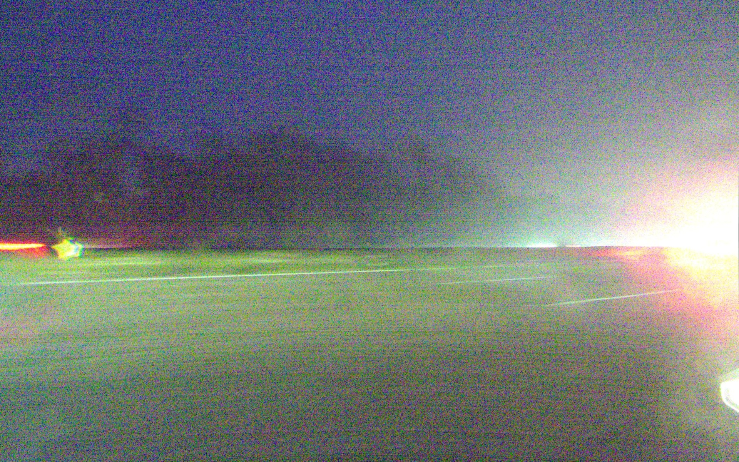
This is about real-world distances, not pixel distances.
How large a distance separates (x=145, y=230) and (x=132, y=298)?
32847 mm

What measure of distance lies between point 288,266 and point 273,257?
0.65 metres

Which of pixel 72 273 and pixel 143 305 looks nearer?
pixel 143 305

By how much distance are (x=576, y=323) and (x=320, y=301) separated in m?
4.86

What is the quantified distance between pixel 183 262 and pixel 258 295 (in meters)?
5.39

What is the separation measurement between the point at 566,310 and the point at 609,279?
6684 mm

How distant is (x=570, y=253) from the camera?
23.7 metres

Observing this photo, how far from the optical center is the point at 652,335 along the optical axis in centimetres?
582

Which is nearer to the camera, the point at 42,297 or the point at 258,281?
the point at 42,297

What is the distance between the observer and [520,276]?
537 inches

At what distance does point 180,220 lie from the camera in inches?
1540

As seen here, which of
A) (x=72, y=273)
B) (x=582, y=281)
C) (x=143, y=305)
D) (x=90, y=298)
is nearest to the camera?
(x=143, y=305)

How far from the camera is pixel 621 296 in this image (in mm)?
9755

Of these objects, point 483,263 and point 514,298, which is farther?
point 483,263

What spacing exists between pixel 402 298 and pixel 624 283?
8177 millimetres

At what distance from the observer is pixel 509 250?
67.8 ft

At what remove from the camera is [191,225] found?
3859 centimetres

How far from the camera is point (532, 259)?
70.4 ft

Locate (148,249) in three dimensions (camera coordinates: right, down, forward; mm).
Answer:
(-7086, 478, 12015)

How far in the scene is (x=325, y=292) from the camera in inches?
356

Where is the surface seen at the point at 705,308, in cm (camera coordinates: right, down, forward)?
(722, 155, 820)

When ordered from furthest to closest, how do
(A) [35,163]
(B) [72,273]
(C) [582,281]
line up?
1. (C) [582,281]
2. (B) [72,273]
3. (A) [35,163]

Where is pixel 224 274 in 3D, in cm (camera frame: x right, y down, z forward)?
(-475, 126, 1220)
